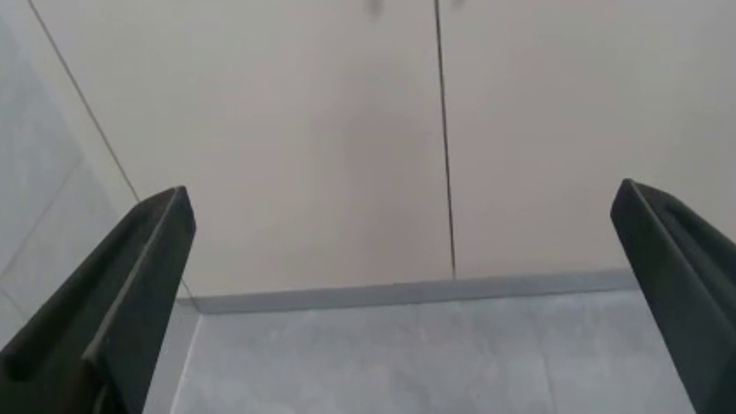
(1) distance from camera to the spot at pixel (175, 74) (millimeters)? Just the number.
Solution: 637
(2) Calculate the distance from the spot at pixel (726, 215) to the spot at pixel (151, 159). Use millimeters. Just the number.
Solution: 750
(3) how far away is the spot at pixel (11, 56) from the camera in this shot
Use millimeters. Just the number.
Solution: 605
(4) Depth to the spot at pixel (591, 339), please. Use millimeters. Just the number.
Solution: 882
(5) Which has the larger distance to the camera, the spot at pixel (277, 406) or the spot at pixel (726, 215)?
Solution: spot at pixel (277, 406)
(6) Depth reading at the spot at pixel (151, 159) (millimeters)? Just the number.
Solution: 718
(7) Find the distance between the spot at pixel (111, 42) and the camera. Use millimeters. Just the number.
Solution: 613
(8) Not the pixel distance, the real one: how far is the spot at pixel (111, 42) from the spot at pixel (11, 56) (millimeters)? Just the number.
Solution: 106
